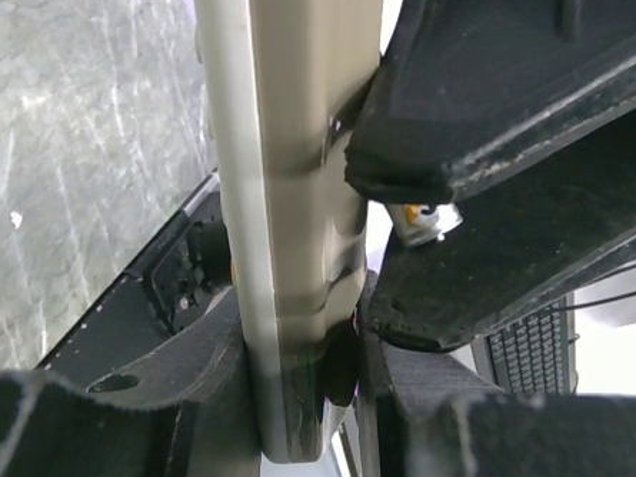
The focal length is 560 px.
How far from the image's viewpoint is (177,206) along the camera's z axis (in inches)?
20.68

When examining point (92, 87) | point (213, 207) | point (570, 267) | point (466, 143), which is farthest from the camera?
point (213, 207)

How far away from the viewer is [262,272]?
9.1 cm

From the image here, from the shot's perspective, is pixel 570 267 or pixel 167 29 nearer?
pixel 570 267

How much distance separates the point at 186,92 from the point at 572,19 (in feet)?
1.912

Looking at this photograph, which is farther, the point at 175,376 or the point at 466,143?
the point at 175,376

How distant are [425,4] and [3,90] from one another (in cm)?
33.4

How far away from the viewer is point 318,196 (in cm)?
8.1

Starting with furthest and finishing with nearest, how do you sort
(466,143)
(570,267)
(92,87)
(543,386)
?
1. (543,386)
2. (92,87)
3. (570,267)
4. (466,143)

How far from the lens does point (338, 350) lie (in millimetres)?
113

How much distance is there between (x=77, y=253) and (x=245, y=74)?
1.112ft

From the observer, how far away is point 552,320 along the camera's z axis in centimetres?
75.4

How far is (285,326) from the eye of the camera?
0.100 metres

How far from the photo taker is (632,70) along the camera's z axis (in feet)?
0.203

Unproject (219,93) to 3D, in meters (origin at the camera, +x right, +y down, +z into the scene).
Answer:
(-0.012, -0.017, 0.067)

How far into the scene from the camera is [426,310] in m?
0.082

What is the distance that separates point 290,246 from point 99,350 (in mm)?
316

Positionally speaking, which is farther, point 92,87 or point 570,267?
point 92,87

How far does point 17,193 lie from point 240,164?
303 mm

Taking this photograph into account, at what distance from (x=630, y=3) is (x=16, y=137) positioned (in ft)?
1.140

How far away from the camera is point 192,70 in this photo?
0.641 meters

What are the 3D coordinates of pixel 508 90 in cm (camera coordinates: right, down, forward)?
(2.1, -1.7, 6.1)

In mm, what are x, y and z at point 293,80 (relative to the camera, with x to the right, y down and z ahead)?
(-3, -19, 67)
